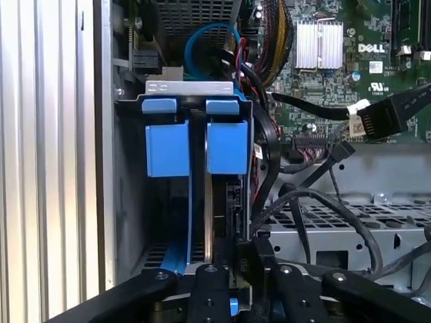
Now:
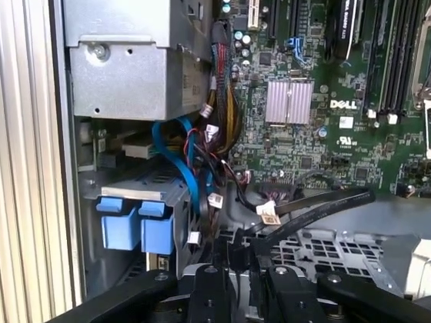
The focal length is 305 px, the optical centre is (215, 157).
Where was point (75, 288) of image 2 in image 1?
[102, 242]
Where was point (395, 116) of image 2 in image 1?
[428, 52]
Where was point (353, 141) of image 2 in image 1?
[385, 87]
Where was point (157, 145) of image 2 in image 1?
[190, 68]
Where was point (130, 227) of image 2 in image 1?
[187, 140]
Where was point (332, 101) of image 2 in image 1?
[360, 45]
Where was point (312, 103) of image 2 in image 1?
[342, 46]
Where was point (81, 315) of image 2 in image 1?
on the gripper
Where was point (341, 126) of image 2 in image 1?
[371, 71]
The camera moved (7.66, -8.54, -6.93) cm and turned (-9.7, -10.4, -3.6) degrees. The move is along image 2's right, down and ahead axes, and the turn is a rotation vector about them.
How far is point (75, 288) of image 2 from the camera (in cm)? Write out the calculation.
Same point in image 1: (102, 242)
Lens distortion: small
With the camera's turn undone = (102, 242) rotated by (9.7, 10.4, 3.6) degrees = (161, 181)
Shift in y = 181 - 288 = -107 px
Pixels from centre = 181 - 157 = 24 px
Depth = (focal length * move down - pixels from centre * move ahead) / shift = (305 * (-8.54) - 24 * (-6.93)) / (-107) = (-2604.7 - (-166.32)) / (-107) = -2438.38 / (-107) = 22.8 cm
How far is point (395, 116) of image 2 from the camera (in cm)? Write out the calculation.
Same point in image 1: (428, 52)
Lens distortion: small
With the camera's turn undone = (428, 52) rotated by (9.7, 10.4, 3.6) degrees = (558, -16)
Shift in x = 558 - 395 = 163 px
Pixels from centre = 558 - 215 = 343 px
Depth = (focal length * move right - pixels from centre * move ahead) / shift = (305 * 7.66 - 343 * (-6.93)) / 163 = (2336.3 - (-2376.99)) / 163 = 4713.29 / 163 = 28.9 cm
